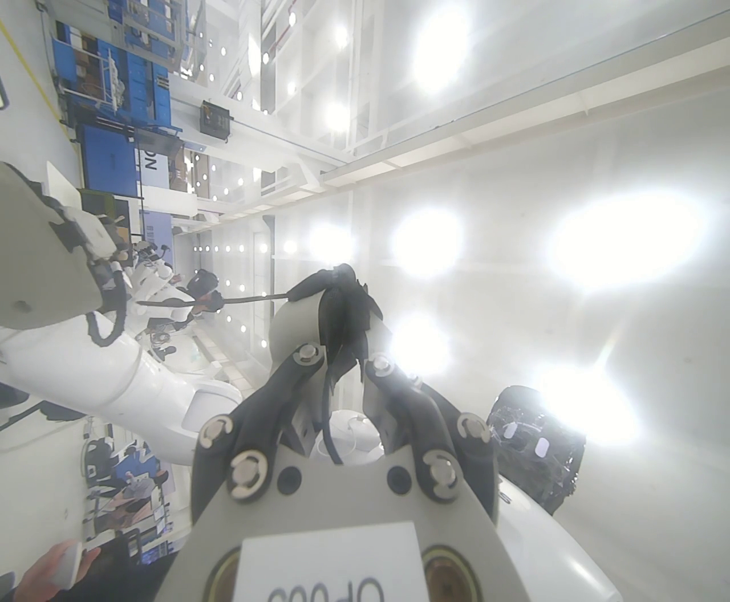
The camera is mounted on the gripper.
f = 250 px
<question>which one closer to camera, the spot at <451, 108> or the spot at <246, 436>?</question>
<answer>the spot at <246, 436></answer>
<question>What's the depth of the spot at <610, 452> in this frame, in cm?</question>
<answer>320 centimeters</answer>
<question>How far is the spot at <230, 485> from where the picture was taken, in cm?</question>
<answer>6 centimeters</answer>
<question>How far is the spot at <246, 436> located from the spot at <237, 196>, in cm?</question>
<answer>740 centimeters</answer>
<question>Is the spot at <237, 196> further away from the camera than the spot at <485, 32>? Write 1 for yes and 0 for no.</question>
<answer>1</answer>
<question>So how far is the spot at <485, 32> from the spot at <230, 485>, in cm?</question>
<answer>520 centimeters</answer>
